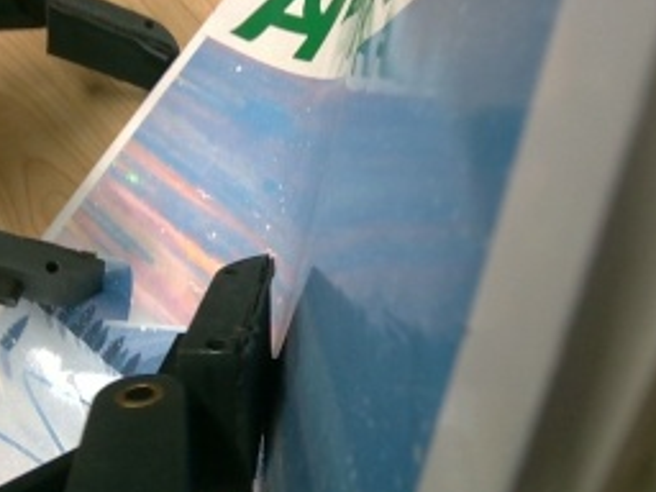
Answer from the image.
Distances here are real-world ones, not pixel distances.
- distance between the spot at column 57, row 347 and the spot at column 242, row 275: 3.3 inches
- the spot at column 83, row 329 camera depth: 6.0 inches
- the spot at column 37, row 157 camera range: 8.1 inches
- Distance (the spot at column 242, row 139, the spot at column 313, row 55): 1.3 inches
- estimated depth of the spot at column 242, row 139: 6.2 inches
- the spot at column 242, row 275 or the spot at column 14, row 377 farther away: the spot at column 14, row 377
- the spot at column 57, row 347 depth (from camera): 6.0 inches
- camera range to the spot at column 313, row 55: 6.3 inches
